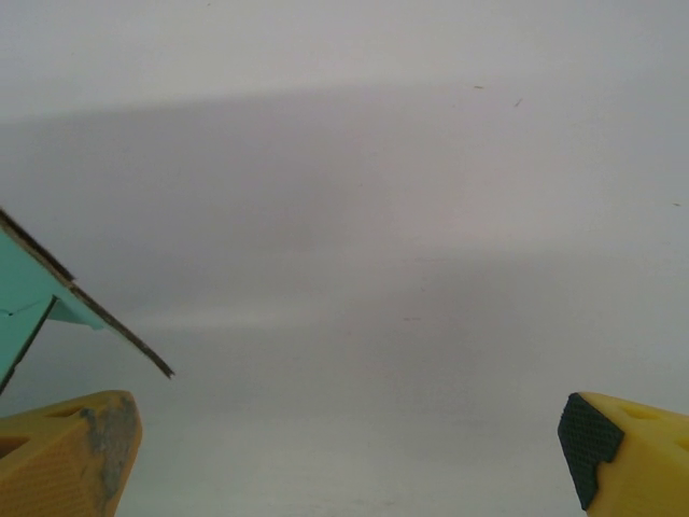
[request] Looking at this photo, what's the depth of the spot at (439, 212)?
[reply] The depth is 231 mm.
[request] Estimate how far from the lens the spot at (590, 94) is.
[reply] Depth: 255 mm.
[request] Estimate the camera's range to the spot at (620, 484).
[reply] I'd estimate 75 mm.
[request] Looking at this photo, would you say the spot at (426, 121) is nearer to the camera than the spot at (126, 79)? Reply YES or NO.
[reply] YES
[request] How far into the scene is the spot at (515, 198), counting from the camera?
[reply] The spot at (515, 198) sits about 229 mm away.
